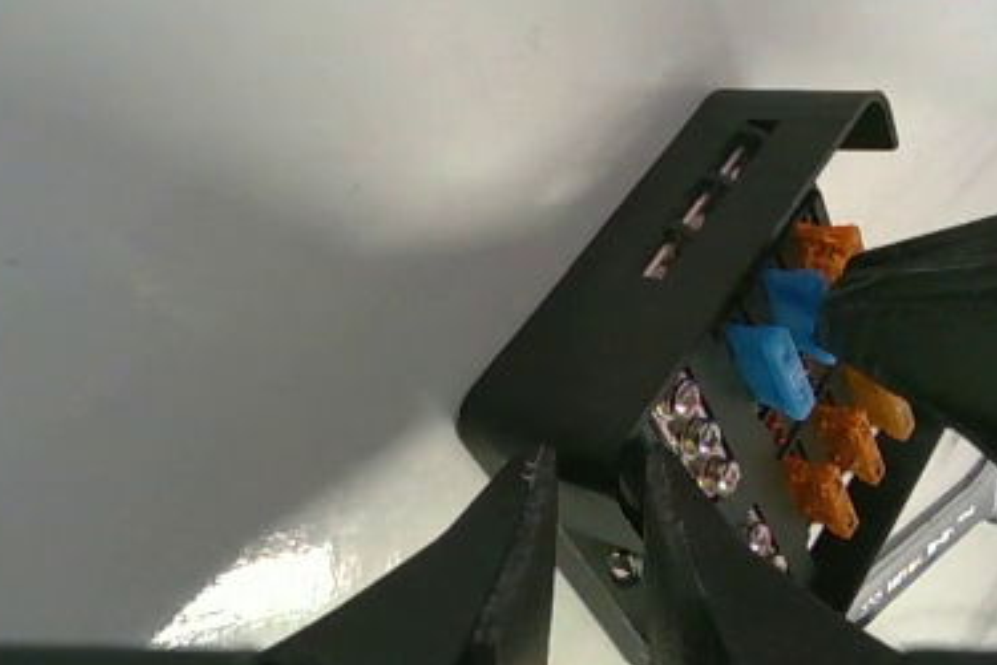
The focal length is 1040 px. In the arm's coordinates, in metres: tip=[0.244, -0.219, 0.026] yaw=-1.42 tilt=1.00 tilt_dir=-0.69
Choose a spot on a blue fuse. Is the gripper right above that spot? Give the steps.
Blue fuse: pixel (767, 352)
Where the gripper would land: (554, 461)
Error right in the image: about 0.040 m
Error up in the image: about 0.009 m
Image right, in the arm's axes = (cos(yaw), sin(yaw)) = (cos(-1.42), sin(-1.42)) = (0.150, -0.989)
Image up, in the arm's axes = (-sin(yaw), cos(yaw)) = (0.989, 0.150)
Move = error right * image right + error up * image up = 0.040 * (0.150, -0.989) + 0.009 * (0.989, 0.150) = (0.015, -0.038) m
New position = tip + move = (0.244, -0.219) + (0.015, -0.038) = (0.259, -0.257) m
Length of the move = sqrt(0.015^2 + (-0.038)^2) = 0.041 m
Lined up (within 0.02 m)? 0.041 >= 0.02, so no
